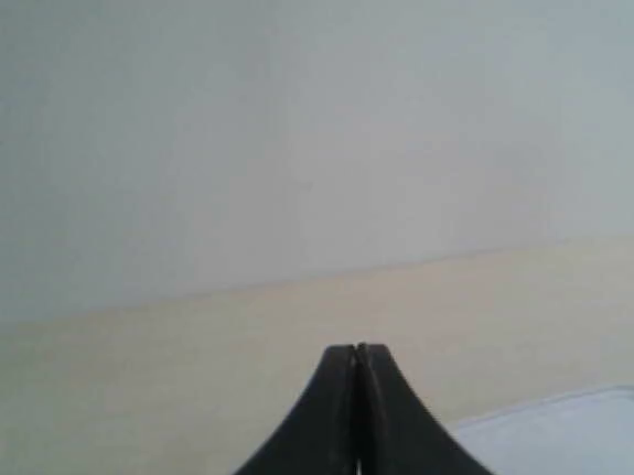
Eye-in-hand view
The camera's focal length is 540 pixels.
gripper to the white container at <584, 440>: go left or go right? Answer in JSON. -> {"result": "right"}
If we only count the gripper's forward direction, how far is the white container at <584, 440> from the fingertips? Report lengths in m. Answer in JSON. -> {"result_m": 0.240}
